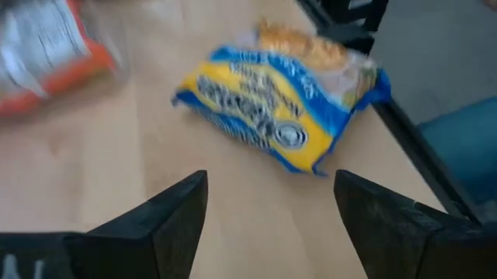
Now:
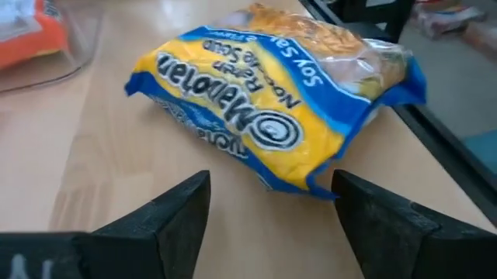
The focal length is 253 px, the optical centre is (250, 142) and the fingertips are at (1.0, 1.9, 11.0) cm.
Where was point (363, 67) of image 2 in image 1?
[345, 81]
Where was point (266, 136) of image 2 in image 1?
[285, 140]
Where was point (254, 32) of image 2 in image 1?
[265, 51]
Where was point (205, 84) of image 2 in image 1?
[236, 101]
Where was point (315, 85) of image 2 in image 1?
[313, 98]
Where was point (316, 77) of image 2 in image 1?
[313, 91]
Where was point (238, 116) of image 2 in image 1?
[264, 125]
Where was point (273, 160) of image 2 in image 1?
[290, 155]
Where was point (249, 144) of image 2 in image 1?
[274, 145]
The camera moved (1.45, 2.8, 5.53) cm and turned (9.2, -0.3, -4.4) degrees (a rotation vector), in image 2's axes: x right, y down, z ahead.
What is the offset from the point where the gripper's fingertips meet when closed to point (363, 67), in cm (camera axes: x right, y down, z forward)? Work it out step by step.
Same point in image 1: (345, 81)
Lens distortion: small
Corrected for the turn = (345, 81) rotated by (-9.2, 0.3, 4.4) degrees = (347, 130)
Shift in y = 130 − 67 = 63 px
Pixels from centre = 130 − 142 = -12 px
Depth = (focal length × move down − pixels from centre × move ahead) ÷ shift = (253 × 2.8 − (-12) × 5.53) ÷ 63 = (708.4 − (-66.36)) ÷ 63 = 774.76 ÷ 63 = 12.3 cm
Right of the camera = (x − centre x) × depth ÷ focal length = (363 − 250) × 12.3 ÷ 253 = 5.5 cm
Down from the camera = (y − centre y) × depth ÷ focal length = (67 − 142) × 12.3 ÷ 253 = -3.6 cm
Offset = (right, down, depth) − fingertips = (5.5, -3.6, 12.3) − (1.0, 1.9, 11.0) = (4.5, -5.5, 1.3) cm
Between the fingers? no
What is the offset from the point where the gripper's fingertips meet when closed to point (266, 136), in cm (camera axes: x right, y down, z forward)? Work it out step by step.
Same point in image 1: (285, 140)
Lens distortion: small
Corrected for the turn = (285, 140) rotated by (-9.2, 0.3, 4.4) degrees = (285, 184)
Shift in y = 184 − 136 = 48 px
Pixels from centre = 184 − 142 = 42 px
Depth = (focal length × move down − pixels from centre × move ahead) ÷ shift = (253 × 2.8 − 42 × 5.53) ÷ 48 = (708.4 − 232.26) ÷ 48 = 476.14 ÷ 48 = 9.9 cm
Right of the camera = (x − centre x) × depth ÷ focal length = (266 − 250) × 9.9 ÷ 253 = 0.6 cm
Down from the camera = (y − centre y) × depth ÷ focal length = (136 − 142) × 9.9 ÷ 253 = -0.2 cm
Offset = (right, down, depth) − fingertips = (0.6, -0.2, 9.9) − (1.0, 1.9, 11.0) = (-0.4, -2.1, -1.1) cm
Between the fingers? no
